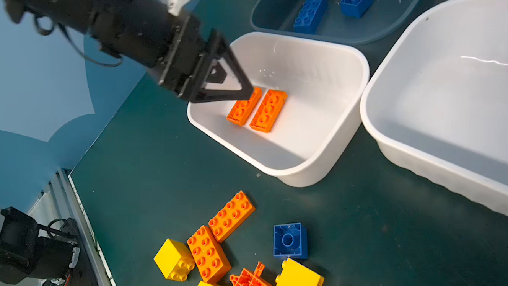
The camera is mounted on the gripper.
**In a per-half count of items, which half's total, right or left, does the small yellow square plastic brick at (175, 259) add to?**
left

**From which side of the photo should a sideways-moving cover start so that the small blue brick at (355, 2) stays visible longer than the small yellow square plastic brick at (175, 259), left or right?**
left

